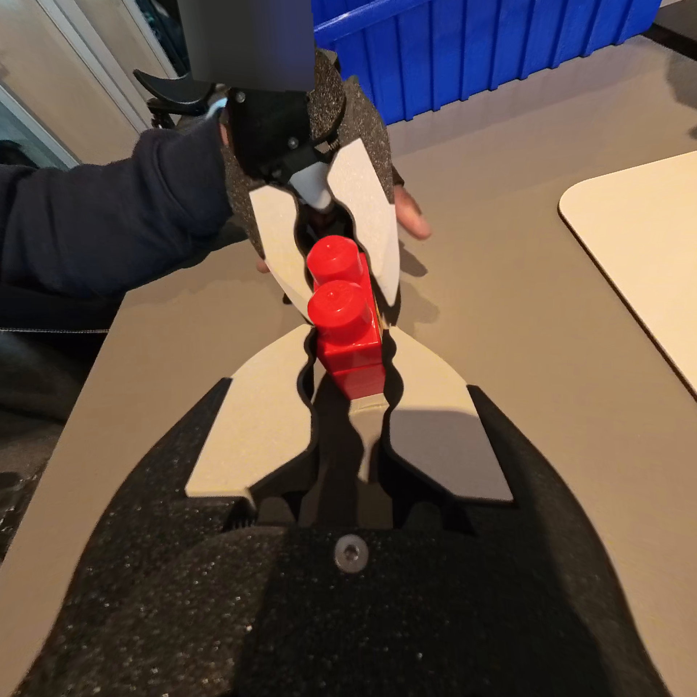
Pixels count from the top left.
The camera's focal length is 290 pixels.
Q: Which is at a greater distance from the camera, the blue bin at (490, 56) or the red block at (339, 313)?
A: The blue bin, it's more distant.
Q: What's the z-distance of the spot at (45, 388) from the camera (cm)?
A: That's 28.5 cm.
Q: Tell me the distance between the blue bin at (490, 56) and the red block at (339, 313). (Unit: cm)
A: Close to 37.8 cm.
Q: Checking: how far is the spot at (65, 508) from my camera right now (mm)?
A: Around 199 mm.
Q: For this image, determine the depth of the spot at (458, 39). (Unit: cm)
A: 29.3 cm from the camera.
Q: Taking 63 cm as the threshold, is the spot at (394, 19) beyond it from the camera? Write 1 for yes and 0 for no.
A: 0
